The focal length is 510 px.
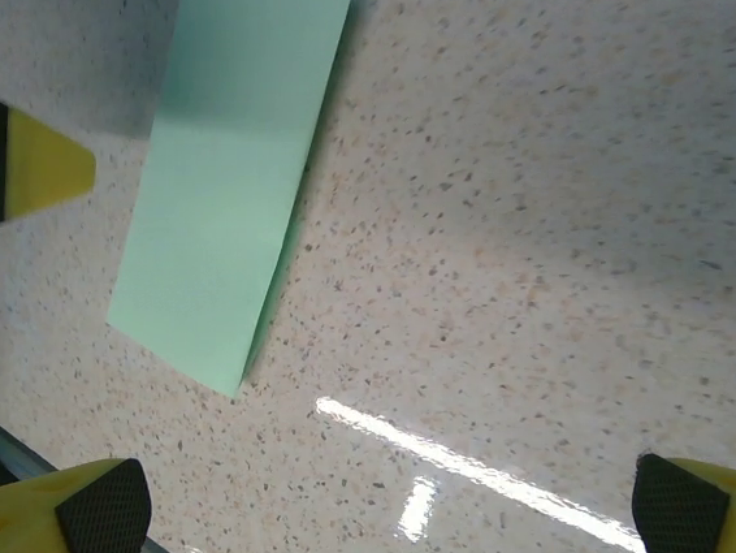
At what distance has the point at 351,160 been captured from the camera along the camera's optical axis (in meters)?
0.23

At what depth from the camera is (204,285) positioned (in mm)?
271

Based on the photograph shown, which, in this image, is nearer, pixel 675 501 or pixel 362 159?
pixel 675 501

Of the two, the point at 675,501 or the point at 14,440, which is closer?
the point at 675,501

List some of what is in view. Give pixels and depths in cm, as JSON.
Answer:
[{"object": "paper", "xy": [226, 173], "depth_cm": 26.3}]

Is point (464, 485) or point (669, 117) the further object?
point (464, 485)

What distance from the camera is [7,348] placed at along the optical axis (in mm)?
369

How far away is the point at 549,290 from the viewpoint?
0.18 metres

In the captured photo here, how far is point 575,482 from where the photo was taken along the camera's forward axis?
179 mm

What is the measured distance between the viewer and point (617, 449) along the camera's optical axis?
0.17 metres

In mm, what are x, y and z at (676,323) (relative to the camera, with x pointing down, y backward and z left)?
(15, -164, -102)

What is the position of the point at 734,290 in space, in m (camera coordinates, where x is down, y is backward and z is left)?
(0.004, -0.156, -0.116)

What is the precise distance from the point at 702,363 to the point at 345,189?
0.15 metres

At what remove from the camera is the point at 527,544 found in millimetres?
187

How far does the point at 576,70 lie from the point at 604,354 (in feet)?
0.33

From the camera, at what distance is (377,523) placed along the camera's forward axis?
219 millimetres

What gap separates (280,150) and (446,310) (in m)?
0.11

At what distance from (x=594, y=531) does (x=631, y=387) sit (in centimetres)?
5.4
